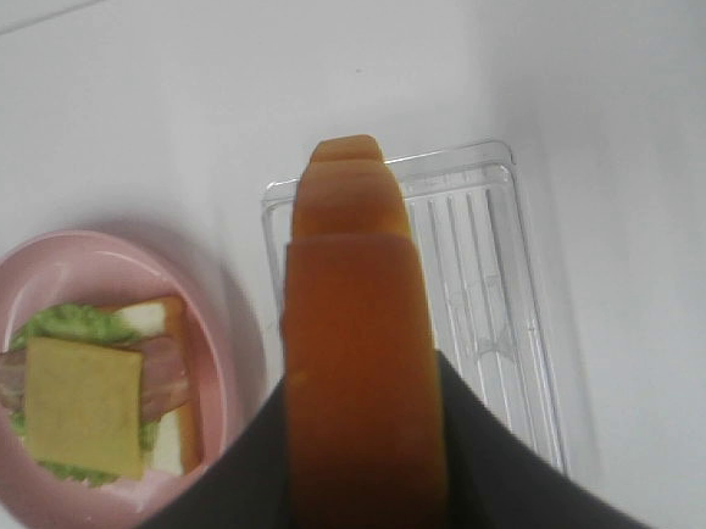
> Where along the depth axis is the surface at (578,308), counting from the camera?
~0.330 m
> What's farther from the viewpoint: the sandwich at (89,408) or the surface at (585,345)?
The sandwich at (89,408)
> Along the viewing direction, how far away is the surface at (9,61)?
~0.425 m
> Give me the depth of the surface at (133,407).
~0.368 m
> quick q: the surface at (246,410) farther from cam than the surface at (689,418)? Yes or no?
Yes
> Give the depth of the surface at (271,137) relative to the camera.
~0.375 m
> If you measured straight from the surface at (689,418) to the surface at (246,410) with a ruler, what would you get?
~0.251 m
